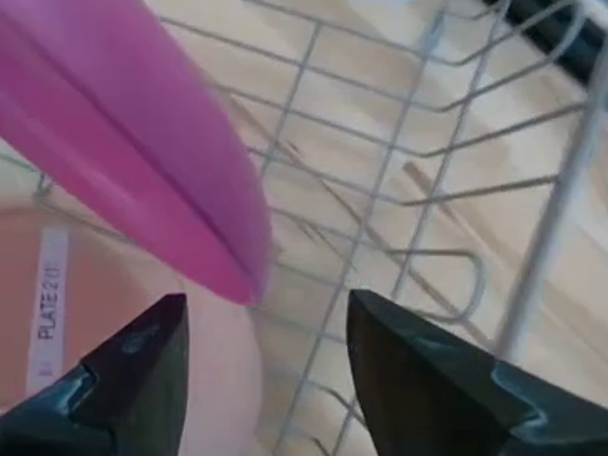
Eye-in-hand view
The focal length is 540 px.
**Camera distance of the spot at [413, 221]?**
32.3cm.

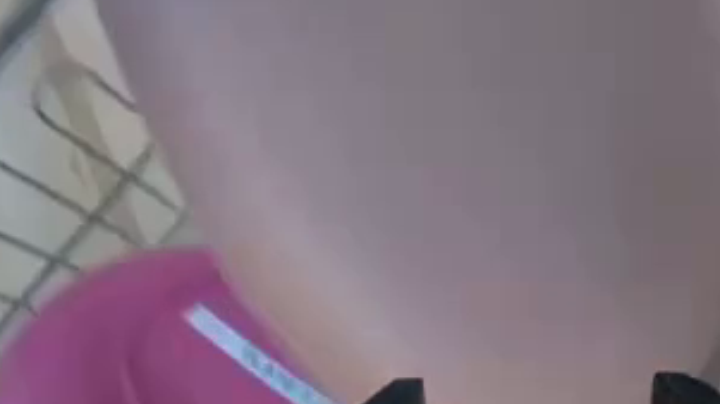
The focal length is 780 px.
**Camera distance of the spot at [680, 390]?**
9.2cm.

